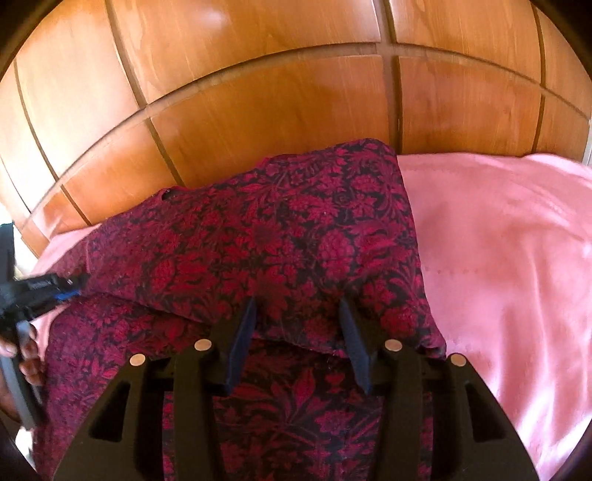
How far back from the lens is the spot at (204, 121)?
Approximately 11 inches
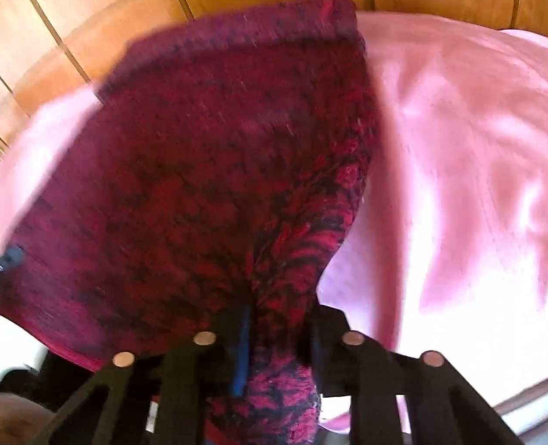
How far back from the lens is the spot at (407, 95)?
Approximately 7 inches
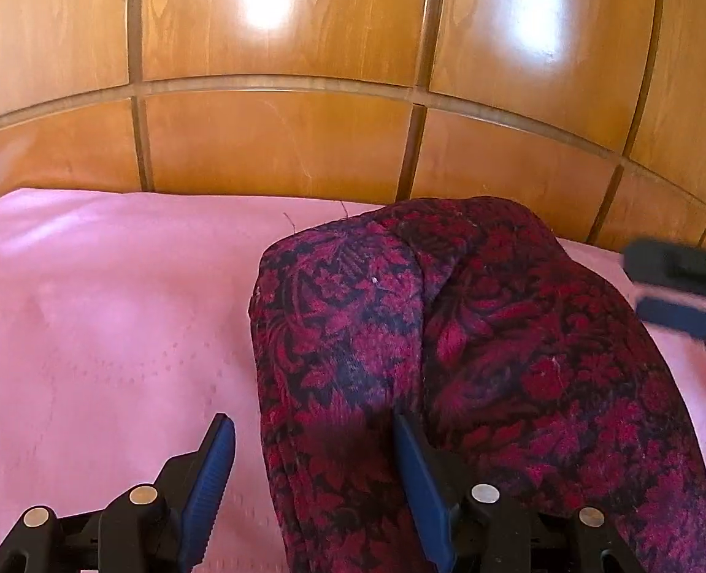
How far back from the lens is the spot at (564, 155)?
Approximately 17 inches
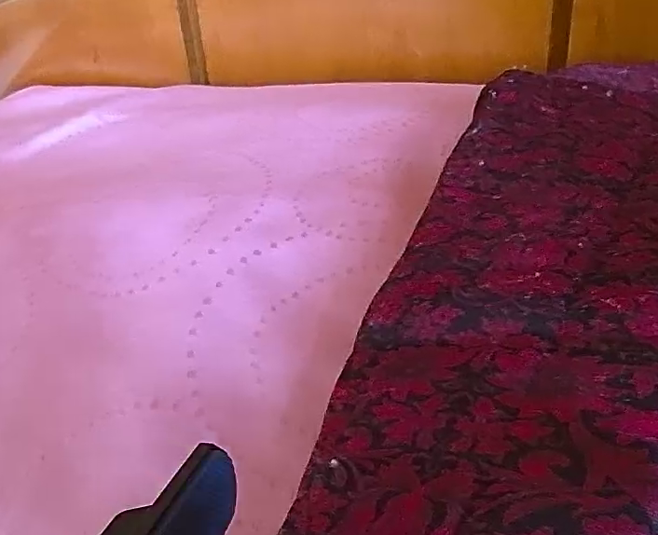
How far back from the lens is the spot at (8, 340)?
Approximately 11 inches
